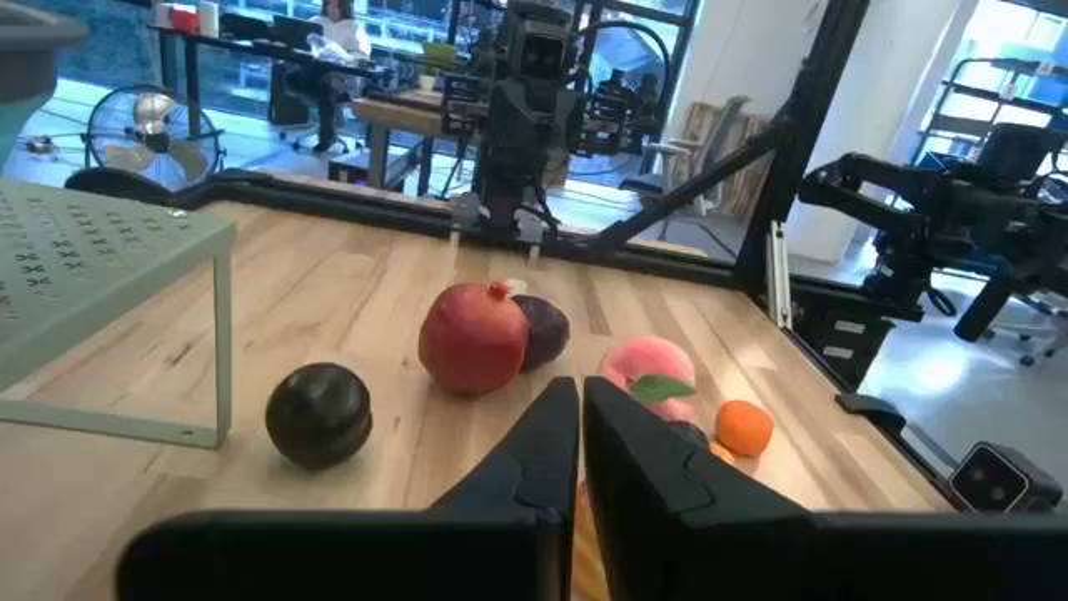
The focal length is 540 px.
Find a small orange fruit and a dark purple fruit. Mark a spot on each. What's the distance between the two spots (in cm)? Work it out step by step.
Small orange fruit: pixel (743, 419), depth: about 41.4 cm
Dark purple fruit: pixel (546, 319), depth: about 44.5 cm
Offset across the image: about 16.9 cm
Depth offset = 44.5 - 41.4 = 3.1 cm
Distance = sqrt(offset across the image^2 + depth offset^2) = sqrt(16.9^2 + 3.1^2) = 17.2 cm
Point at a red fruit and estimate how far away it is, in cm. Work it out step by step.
Position in the image: (473, 333)
Edge pixels: (473, 284), (473, 394)
Apparent size = 394 - 284 = 110 px
Actual size: about 8.0 cm
Distance = focal length * actual size / apparent size = 540 * 8.0 / 110 = 39.3 cm
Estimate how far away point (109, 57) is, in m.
4.25
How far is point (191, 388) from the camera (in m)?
0.36
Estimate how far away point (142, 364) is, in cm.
37.6
